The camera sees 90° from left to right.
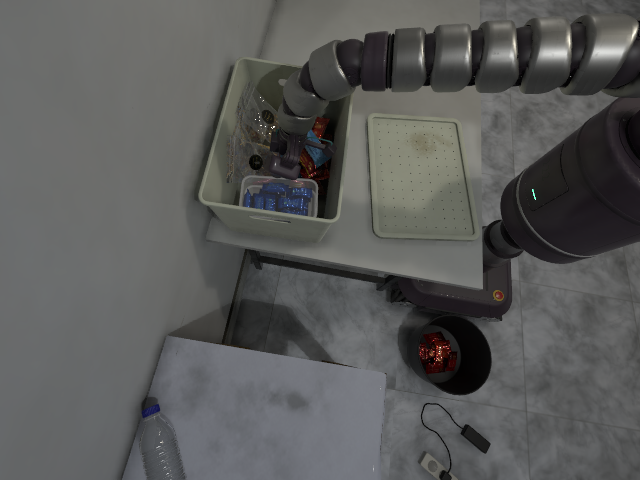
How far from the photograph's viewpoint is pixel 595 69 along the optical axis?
18.09 inches

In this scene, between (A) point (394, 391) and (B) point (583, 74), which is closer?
(B) point (583, 74)

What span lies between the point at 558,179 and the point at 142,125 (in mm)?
843

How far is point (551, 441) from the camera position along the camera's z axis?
55.25 inches

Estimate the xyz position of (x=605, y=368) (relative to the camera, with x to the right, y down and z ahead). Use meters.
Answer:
(1.357, 0.611, 1.528)

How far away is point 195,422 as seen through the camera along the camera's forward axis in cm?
65.1

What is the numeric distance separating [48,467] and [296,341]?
3.534 ft

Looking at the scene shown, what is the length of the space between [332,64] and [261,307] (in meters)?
1.160

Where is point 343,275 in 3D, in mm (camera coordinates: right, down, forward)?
(102, 154, 1395)

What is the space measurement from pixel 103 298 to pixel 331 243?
0.538m

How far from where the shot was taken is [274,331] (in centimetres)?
145.2

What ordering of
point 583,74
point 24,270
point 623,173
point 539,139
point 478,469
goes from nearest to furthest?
point 24,270, point 583,74, point 623,173, point 478,469, point 539,139

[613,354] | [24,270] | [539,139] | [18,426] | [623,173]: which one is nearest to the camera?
[24,270]

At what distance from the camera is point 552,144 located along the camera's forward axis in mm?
1945

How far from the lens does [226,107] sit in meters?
0.747

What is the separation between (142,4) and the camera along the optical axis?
428mm

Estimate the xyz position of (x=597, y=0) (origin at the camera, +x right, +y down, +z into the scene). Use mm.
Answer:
(2104, -1816, 2438)

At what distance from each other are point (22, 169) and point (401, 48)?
1.664ft

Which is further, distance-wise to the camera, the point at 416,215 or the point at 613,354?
the point at 613,354

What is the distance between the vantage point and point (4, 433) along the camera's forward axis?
1.095 ft

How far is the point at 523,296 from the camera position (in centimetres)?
161.1

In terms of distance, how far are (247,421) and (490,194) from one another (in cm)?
169.5
